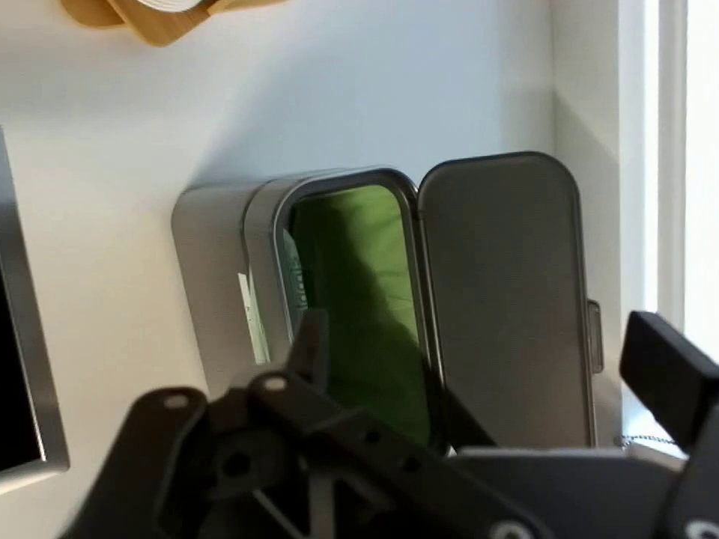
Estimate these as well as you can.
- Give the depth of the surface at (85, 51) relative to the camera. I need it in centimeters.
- Roughly 45.8 cm.
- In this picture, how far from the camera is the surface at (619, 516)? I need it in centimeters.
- Roughly 8.1 cm from the viewpoint.
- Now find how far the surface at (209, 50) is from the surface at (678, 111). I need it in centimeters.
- Just about 61.7 cm.
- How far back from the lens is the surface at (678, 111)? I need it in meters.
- Estimated at 0.742 m.
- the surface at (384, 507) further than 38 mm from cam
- yep
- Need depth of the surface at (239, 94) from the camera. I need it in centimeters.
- The depth is 53.8 cm.
